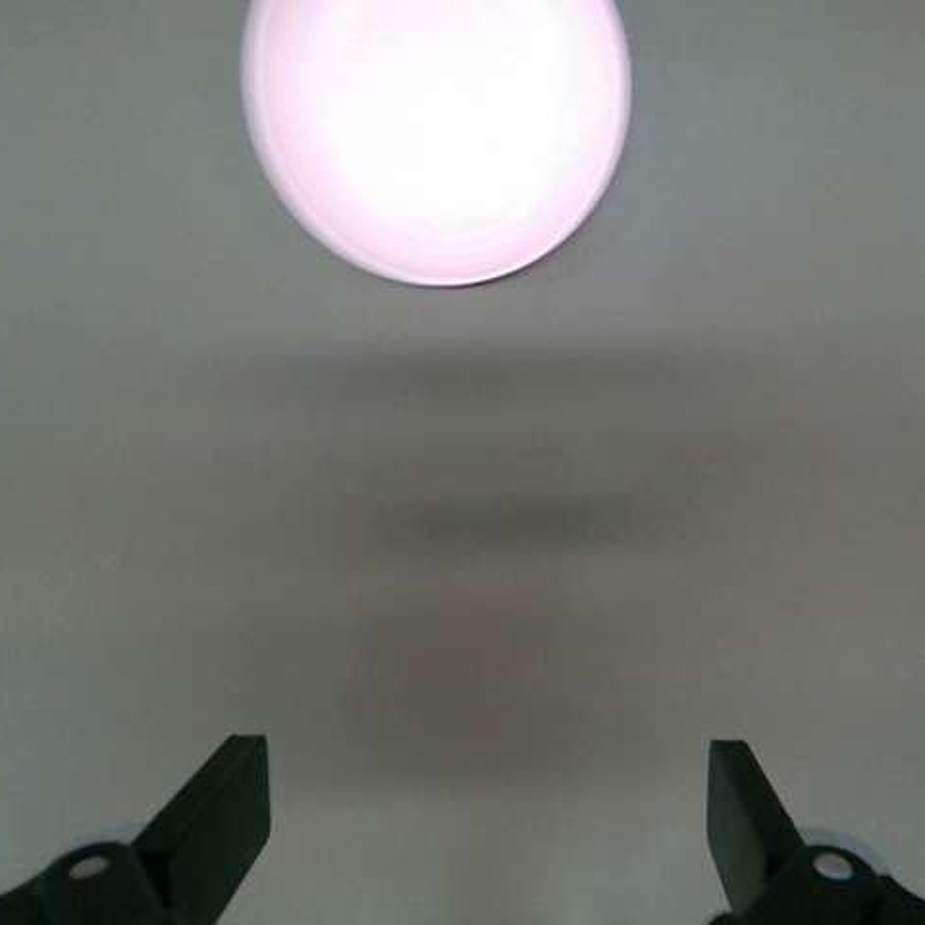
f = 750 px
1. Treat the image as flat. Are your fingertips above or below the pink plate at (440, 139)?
below
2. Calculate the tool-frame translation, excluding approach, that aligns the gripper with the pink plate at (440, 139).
0.044 m left and 0.223 m up
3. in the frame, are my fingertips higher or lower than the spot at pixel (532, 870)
higher
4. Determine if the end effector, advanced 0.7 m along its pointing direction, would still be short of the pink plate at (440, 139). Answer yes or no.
no
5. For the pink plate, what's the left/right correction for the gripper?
0.044 m left
